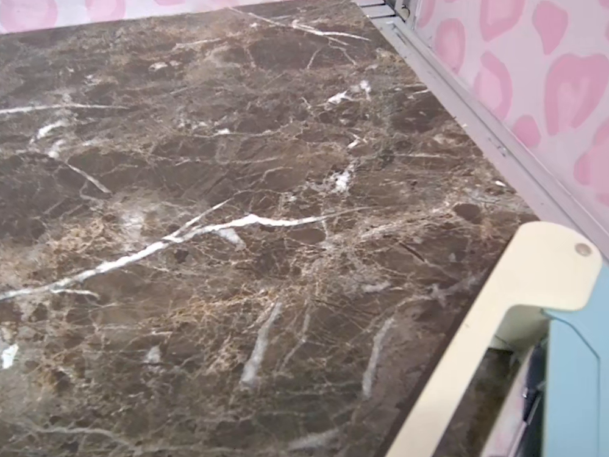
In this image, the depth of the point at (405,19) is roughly 51.5cm.
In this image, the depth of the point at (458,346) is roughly 15.3cm.
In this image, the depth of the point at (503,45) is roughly 40.7cm.
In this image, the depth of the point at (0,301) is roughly 19.9cm.
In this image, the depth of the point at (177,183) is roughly 26.2cm.
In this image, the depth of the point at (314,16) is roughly 42.9cm.
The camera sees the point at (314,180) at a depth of 26.9cm.
